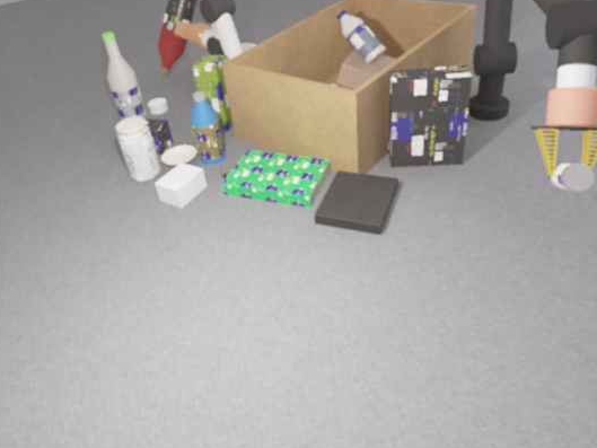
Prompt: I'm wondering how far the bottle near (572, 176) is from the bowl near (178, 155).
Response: 91.8 centimetres.

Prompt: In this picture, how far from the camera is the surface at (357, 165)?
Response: 115.5 centimetres.

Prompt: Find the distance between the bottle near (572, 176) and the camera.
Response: 84.7 centimetres.

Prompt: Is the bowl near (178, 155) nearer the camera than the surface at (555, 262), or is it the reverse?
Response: The surface at (555, 262).

